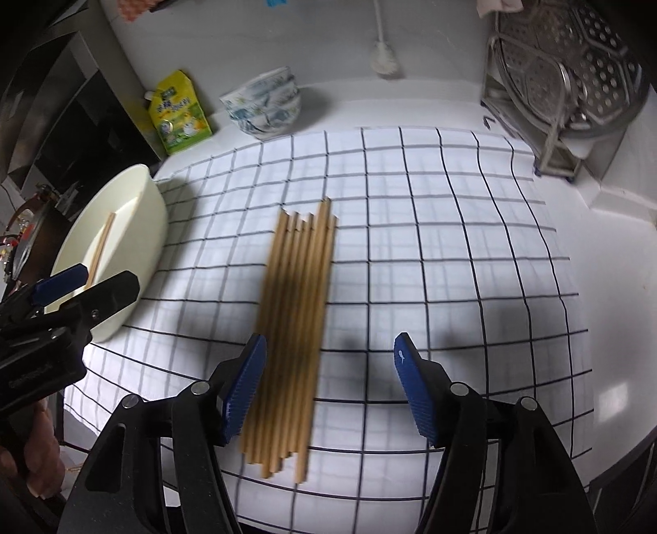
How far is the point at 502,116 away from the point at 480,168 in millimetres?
159

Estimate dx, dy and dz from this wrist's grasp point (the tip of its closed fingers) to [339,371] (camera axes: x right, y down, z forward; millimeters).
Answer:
(6, 32, 52)

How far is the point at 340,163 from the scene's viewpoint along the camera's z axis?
0.283m

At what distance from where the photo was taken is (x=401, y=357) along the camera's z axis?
0.106 meters

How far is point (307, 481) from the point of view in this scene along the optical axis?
14.3 cm

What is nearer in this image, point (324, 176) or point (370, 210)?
point (370, 210)

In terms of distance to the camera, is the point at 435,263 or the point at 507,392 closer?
the point at 507,392

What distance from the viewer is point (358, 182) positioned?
0.265 m

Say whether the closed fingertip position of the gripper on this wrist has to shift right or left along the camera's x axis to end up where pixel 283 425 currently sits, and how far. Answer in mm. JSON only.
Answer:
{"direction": "left", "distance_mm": 36}

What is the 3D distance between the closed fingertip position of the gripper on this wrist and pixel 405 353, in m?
0.042

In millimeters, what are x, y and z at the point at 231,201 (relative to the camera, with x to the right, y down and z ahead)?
(-125, -100, 292)

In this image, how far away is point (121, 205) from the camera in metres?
0.333

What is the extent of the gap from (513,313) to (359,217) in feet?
0.557

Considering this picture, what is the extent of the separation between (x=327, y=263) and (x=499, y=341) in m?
0.162

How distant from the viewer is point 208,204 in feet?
0.986

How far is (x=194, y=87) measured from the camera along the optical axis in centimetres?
33.7

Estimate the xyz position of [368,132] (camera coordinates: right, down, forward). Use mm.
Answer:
(47, -180, 268)

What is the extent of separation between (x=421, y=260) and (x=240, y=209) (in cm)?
21.2

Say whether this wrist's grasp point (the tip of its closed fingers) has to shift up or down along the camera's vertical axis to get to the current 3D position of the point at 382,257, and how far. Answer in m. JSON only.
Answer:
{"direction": "up", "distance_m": 0.056}

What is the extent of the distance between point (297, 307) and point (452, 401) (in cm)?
15.6

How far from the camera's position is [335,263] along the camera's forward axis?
0.224 meters

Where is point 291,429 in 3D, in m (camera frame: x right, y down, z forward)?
(-0.029, 0.112, 0.164)

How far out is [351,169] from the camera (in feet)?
0.904

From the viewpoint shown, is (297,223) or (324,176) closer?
(297,223)

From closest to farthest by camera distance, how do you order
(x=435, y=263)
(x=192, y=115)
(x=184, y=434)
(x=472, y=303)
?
(x=184, y=434) → (x=472, y=303) → (x=435, y=263) → (x=192, y=115)

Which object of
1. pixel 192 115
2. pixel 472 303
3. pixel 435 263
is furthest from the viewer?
pixel 192 115

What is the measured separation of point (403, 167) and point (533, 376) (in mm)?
253
